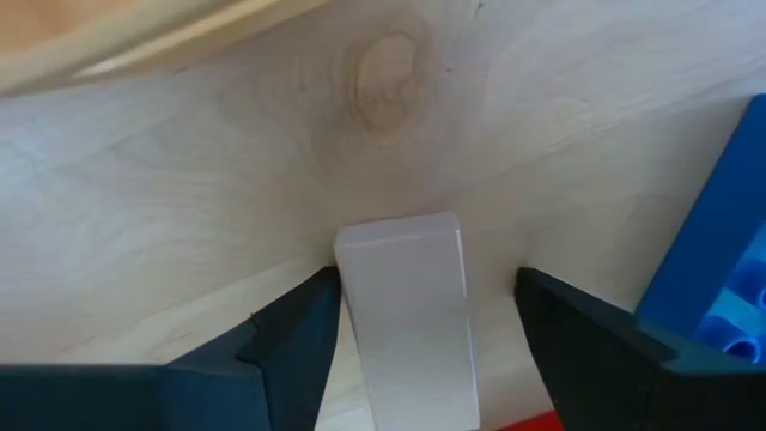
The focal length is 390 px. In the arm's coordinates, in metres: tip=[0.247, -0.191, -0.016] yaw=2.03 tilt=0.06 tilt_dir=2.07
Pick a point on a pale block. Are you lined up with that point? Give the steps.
Pale block: pixel (405, 314)
Going straight down, the gripper lands at: (422, 286)
Offset right in the image ~ -0.005 m
Offset up in the image ~ -0.002 m
Image right, in the arm's axes = (cos(yaw), sin(yaw)) = (cos(2.03), sin(2.03)) = (-0.443, 0.896)
Image up, in the arm's axes = (-sin(yaw), cos(yaw)) = (-0.896, -0.443)
Move = offset right * image right + offset up * image up = -0.005 * (-0.443, 0.896) + (-0.002) * (-0.896, -0.443) = (0.004, -0.004) m
New position = tip + move = (0.247, -0.191) + (0.004, -0.004) = (0.251, -0.195) m
Length of the move = sqrt(0.004**2 + (-0.004)**2) = 0.006 m
Lined up (within 0.02 m)? 0.006 < 0.02, so yes
